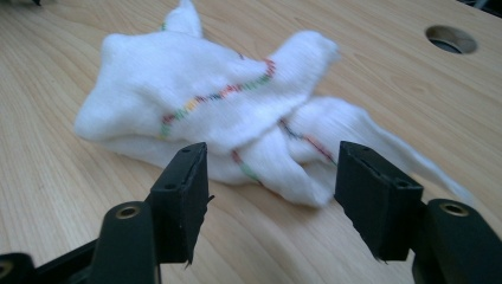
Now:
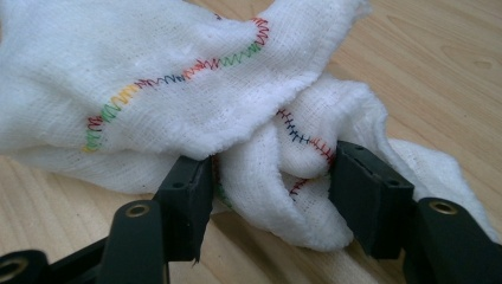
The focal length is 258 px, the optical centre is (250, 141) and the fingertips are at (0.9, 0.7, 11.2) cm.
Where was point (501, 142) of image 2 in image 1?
[428, 142]
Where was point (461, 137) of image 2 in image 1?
[403, 138]
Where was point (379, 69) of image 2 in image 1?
[348, 91]
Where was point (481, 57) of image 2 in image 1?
[417, 85]
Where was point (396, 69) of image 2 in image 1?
[360, 92]
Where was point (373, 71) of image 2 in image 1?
[344, 93]
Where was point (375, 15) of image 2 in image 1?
[345, 53]
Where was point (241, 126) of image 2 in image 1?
[254, 130]
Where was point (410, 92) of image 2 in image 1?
[369, 108]
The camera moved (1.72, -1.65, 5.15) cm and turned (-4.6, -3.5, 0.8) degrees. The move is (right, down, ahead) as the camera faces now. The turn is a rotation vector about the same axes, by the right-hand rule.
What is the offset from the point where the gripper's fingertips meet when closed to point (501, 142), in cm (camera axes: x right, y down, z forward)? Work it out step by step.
Same point in image 1: (428, 142)
Lens distortion: small
Without the rotation = (428, 142) rotated by (4.6, 3.5, -0.8) degrees = (453, 118)
Parallax in x = 453 - 501 = -48 px
Pixels from centre = 453 - 250 = 203 px
Depth = (focal length * move right - pixels from centre * move ahead) / parallax = (258 * 1.72 - 203 * 5.15) / (-48) = (443.76 - 1045.45) / (-48) = -601.69 / (-48) = 12.5 cm
Right of the camera = (x - centre x) * depth / focal length = (501 - 250) * 12.5 / 258 = 12.2 cm
Down from the camera = (y - centre y) * depth / focal length = (142 - 141) * 12.5 / 258 = 0.0 cm
Offset = (right, down, depth) - fingertips = (12.2, 0.0, 12.5) - (0.9, 0.7, 11.2) = (11.3, -0.7, 1.3) cm
Would closing now pinch that exact spot? no
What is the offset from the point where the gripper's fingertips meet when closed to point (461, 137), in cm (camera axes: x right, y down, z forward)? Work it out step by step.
Same point in image 1: (403, 138)
Lens distortion: small
Without the rotation = (403, 138) rotated by (4.6, 3.5, -0.8) degrees = (426, 114)
Parallax in x = 426 - 461 = -35 px
Pixels from centre = 426 - 250 = 176 px
Depth = (focal length * move right - pixels from centre * move ahead) / parallax = (258 * 1.72 - 176 * 5.15) / (-35) = (443.76 - 906.4) / (-35) = -462.64 / (-35) = 13.2 cm
Right of the camera = (x - centre x) * depth / focal length = (461 - 250) * 13.2 / 258 = 10.8 cm
Down from the camera = (y - centre y) * depth / focal length = (137 - 141) * 13.2 / 258 = -0.2 cm
Offset = (right, down, depth) - fingertips = (10.8, -0.2, 13.2) - (0.9, 0.7, 11.2) = (9.9, -0.9, 2.0) cm
Would closing now pinch that exact spot? no
